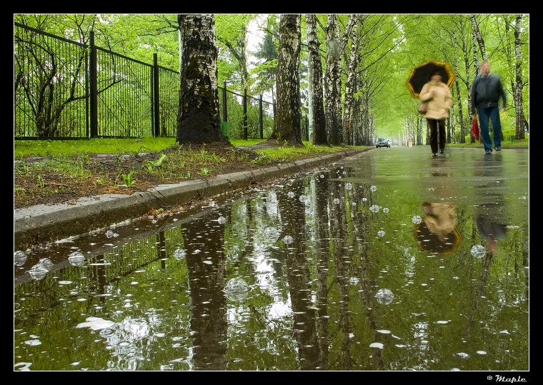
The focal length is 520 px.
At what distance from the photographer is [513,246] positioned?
3.17 metres

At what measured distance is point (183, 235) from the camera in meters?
3.79

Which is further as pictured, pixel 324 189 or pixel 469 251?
pixel 324 189

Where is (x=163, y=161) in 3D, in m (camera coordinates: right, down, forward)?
(-1.37, -0.40, 6.57)

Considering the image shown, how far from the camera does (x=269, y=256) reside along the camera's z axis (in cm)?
308

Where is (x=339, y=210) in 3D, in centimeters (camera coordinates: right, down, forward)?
(65, 17, 503)

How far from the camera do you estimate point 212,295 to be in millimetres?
2307

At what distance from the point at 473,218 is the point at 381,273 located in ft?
6.53

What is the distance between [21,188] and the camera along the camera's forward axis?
13.5ft

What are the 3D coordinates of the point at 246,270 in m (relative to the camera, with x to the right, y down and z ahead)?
(-0.13, 0.41, 2.75)

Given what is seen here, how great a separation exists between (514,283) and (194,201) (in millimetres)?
3721

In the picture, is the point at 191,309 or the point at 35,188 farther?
the point at 35,188

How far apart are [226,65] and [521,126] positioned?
877 inches

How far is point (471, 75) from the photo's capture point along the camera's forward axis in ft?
152

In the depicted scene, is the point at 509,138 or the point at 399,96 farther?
the point at 399,96

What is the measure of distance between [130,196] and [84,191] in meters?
0.40

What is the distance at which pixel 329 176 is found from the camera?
939 cm

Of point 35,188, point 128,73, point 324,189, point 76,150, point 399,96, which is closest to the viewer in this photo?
point 35,188

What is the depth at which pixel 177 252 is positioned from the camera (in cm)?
320

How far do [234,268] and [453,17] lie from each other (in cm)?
3677

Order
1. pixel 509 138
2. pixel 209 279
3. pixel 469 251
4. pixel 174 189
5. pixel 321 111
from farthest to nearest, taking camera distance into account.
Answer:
pixel 509 138 > pixel 321 111 > pixel 174 189 > pixel 469 251 > pixel 209 279

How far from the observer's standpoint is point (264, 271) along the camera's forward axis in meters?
2.70

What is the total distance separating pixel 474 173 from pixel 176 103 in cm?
941
